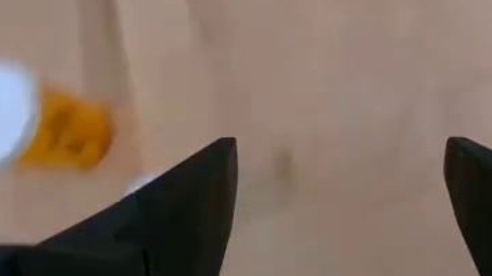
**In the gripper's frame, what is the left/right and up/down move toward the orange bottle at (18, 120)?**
4.8 inches to the left; 0.9 inches down

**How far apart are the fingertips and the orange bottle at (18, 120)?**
~5.5 inches

